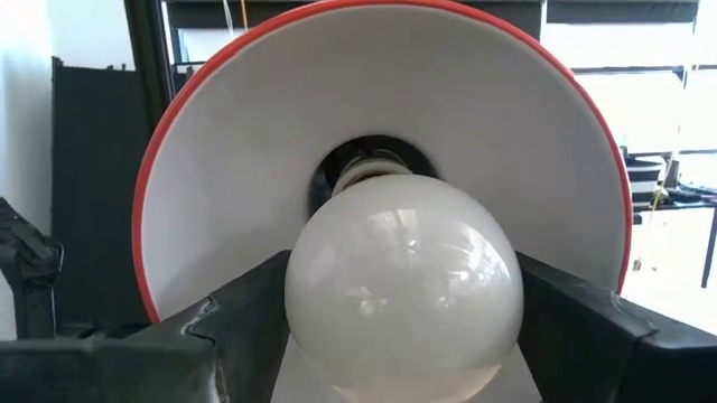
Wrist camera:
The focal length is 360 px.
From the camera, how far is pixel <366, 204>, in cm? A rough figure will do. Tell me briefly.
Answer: The camera sees pixel <366, 204> at a depth of 8 cm.
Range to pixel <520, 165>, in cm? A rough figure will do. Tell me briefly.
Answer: Measured from the camera, pixel <520, 165> is 11 cm away.
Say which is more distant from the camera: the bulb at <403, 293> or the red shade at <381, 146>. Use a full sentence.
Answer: Of the two, the bulb at <403, 293> and the red shade at <381, 146>, the farther is the red shade.
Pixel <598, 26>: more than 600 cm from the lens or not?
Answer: No
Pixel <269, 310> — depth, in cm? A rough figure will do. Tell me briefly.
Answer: Along the camera's viewing axis, pixel <269, 310> is 8 cm out.
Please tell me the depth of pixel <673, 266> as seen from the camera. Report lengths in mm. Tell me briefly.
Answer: From the lens, pixel <673, 266> is about 2977 mm away.
